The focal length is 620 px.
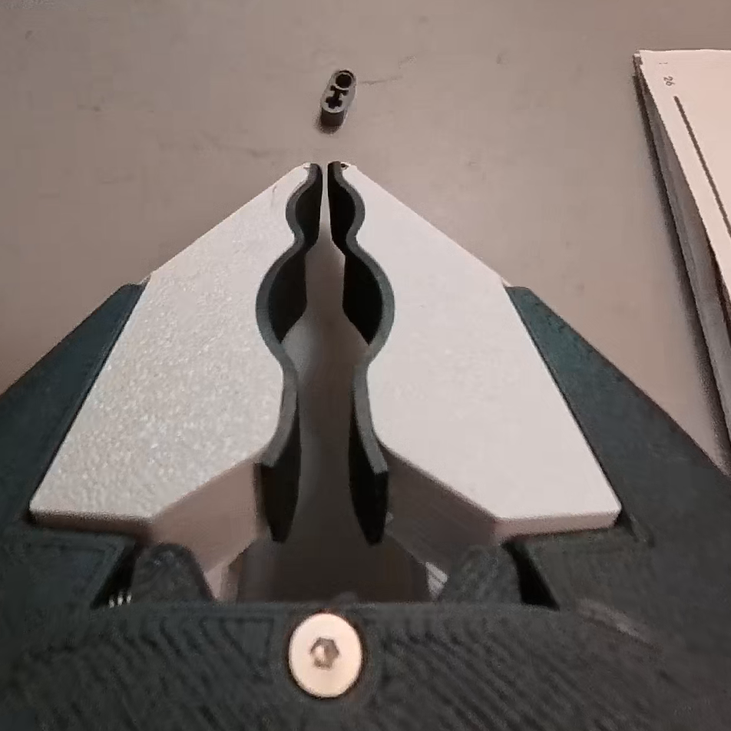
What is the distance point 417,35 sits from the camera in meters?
0.17

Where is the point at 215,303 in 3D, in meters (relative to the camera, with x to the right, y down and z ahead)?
(-0.022, -0.010, 0.090)

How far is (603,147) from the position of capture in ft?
0.57

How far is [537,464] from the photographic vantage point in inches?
2.93

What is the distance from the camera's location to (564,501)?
72 mm

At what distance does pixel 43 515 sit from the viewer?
6.7 cm

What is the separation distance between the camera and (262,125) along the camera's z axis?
167 millimetres

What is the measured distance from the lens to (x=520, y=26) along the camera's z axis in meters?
0.18

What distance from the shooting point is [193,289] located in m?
0.09

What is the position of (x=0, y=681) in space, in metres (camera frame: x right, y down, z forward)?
(-0.029, 0.023, 0.053)

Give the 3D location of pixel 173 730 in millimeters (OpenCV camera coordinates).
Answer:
(-15, 25, 52)

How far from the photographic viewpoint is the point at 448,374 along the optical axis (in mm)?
83
